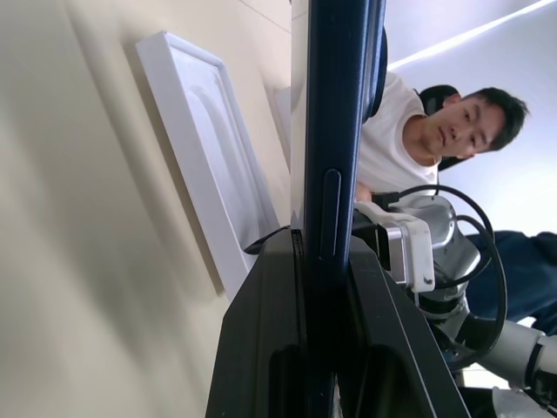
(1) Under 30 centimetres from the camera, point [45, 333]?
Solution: Yes.
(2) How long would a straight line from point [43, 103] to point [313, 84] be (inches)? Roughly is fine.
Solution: 5 inches.
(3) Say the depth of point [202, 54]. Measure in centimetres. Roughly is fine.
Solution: 25 centimetres.
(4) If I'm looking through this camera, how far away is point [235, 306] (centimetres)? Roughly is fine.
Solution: 7 centimetres.
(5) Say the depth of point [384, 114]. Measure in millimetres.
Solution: 968 millimetres.
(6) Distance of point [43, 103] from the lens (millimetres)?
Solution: 145 millimetres.
